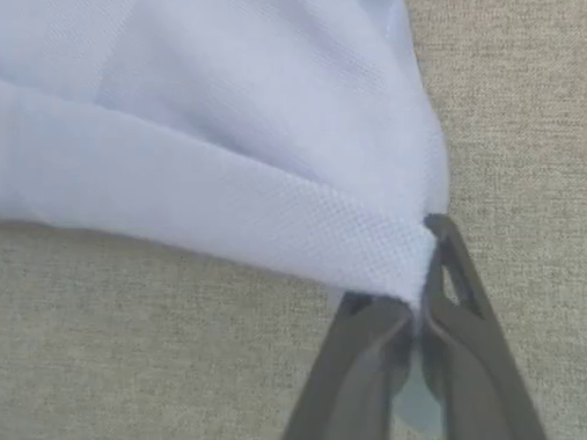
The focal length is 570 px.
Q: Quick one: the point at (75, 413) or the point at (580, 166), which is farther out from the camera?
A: The point at (75, 413)
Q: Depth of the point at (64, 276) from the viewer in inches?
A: About 7.4 in
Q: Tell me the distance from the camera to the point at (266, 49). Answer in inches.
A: About 5.3 in
